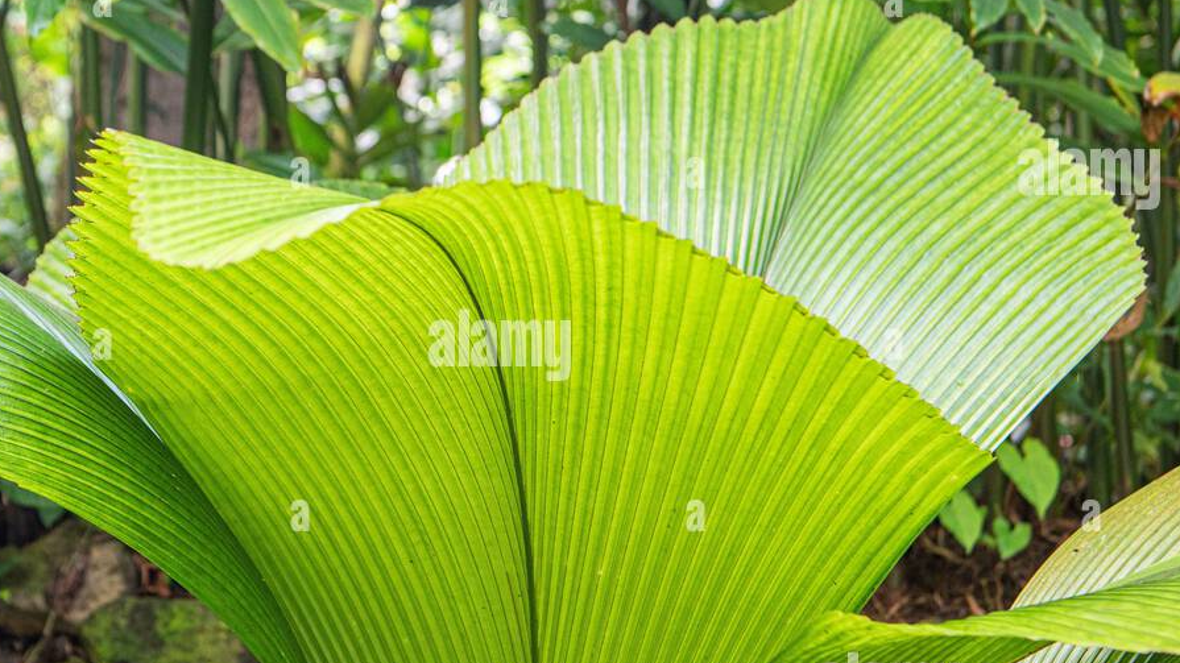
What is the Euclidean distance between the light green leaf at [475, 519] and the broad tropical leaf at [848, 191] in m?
Roughly 0.50 m.

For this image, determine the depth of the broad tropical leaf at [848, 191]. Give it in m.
It's roughly 1.80 m from the lens.

